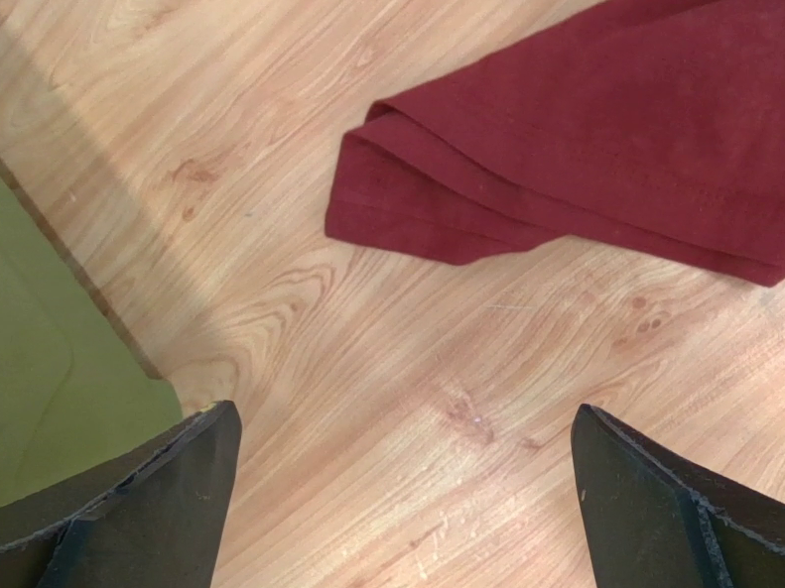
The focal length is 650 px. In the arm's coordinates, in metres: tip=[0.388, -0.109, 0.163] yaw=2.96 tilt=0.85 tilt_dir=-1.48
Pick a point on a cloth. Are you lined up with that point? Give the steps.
Cloth: pixel (711, 127)
Spot straight below the gripper: (502, 367)
Error right in the image: about 0.082 m
Error up in the image: about 0.100 m
Image right, in the arm's axes = (cos(yaw), sin(yaw)) = (cos(2.96), sin(2.96)) = (-0.984, 0.181)
Image up, in the arm's axes = (-sin(yaw), cos(yaw)) = (-0.181, -0.984)
Move = error right * image right + error up * image up = 0.082 * (-0.984, 0.181) + 0.100 * (-0.181, -0.984) = (-0.099, -0.084) m
New position = tip + move = (0.388, -0.109) + (-0.099, -0.084) = (0.289, -0.193) m
Distance to move = sqrt((-0.099)^2 + (-0.084)^2) = 0.130 m
Lined up (within 0.02 m)? 0.130 >= 0.02, so no
